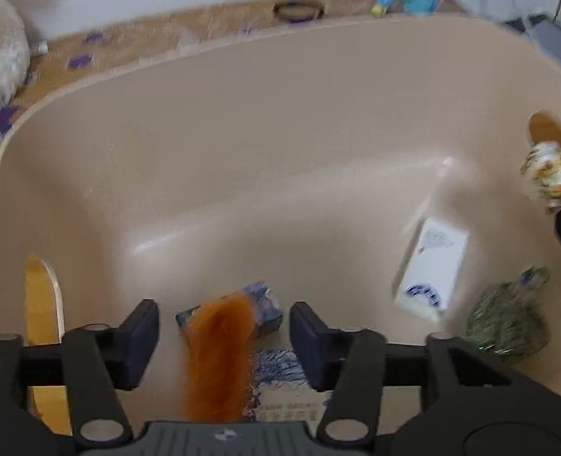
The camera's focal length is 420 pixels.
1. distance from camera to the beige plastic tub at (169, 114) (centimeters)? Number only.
19
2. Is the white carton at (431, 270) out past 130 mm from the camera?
yes
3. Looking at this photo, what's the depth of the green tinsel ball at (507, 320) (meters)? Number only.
0.20
